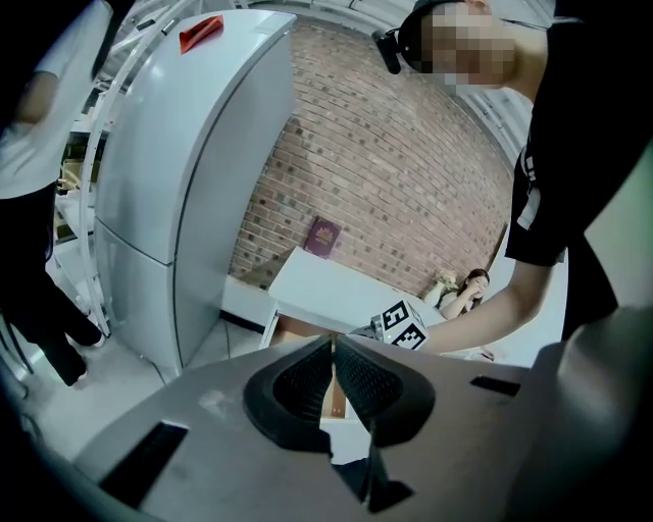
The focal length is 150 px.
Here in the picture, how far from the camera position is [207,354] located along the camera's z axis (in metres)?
0.72

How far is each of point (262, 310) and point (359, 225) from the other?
903 millimetres

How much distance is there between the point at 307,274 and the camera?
61.4 centimetres

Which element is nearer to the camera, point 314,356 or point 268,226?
point 314,356

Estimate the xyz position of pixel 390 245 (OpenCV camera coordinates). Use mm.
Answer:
(416, -100, 1012)

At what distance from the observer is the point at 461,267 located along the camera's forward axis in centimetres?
115.4

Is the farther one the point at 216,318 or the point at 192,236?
the point at 216,318

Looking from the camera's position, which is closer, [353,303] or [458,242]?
[353,303]

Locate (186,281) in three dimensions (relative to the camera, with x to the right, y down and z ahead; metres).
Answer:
(-0.533, 0.083, 0.448)

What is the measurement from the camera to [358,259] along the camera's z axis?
1018 millimetres

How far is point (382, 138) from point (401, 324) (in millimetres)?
1060

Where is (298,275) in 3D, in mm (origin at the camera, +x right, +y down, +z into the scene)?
(-115, 60, 559)

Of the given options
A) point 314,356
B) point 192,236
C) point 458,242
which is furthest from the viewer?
point 458,242

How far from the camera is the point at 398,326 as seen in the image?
0.784ft

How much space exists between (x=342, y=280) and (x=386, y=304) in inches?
9.63

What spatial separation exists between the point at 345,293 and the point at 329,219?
0.49m

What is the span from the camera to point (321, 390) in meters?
0.08

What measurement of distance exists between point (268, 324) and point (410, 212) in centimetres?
105.0

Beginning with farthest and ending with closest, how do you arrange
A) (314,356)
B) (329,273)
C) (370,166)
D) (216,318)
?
(216,318)
(370,166)
(329,273)
(314,356)

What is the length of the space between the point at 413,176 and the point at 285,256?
3.295ft

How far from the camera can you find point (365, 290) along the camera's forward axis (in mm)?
772

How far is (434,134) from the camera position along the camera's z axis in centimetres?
79.6

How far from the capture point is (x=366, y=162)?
0.83m
